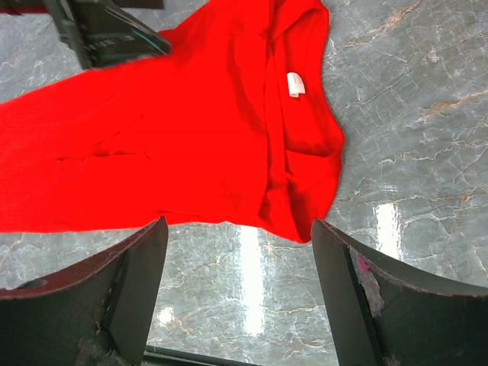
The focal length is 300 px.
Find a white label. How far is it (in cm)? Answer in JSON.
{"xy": [295, 84], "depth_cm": 31.6}
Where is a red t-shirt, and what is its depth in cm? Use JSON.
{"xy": [191, 130], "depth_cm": 36.5}
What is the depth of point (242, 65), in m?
0.341
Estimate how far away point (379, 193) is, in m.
0.300
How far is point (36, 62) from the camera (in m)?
0.480
